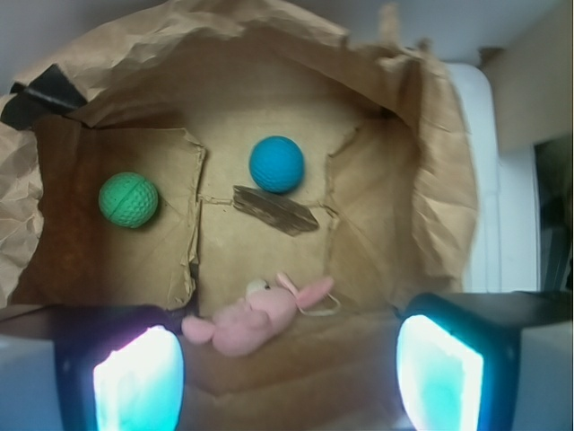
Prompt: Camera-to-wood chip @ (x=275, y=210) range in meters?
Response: 0.223

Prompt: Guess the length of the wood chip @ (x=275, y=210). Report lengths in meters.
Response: 0.069

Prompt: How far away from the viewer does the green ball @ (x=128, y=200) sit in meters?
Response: 0.202

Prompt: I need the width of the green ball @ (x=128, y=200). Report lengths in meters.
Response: 0.040

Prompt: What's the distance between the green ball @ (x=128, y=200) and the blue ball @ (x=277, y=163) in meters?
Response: 0.106

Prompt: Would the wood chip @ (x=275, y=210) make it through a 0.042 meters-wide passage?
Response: Yes.

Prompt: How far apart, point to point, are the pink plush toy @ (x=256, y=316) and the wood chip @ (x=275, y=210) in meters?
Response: 0.077

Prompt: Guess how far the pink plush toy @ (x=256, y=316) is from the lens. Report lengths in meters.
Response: 0.197

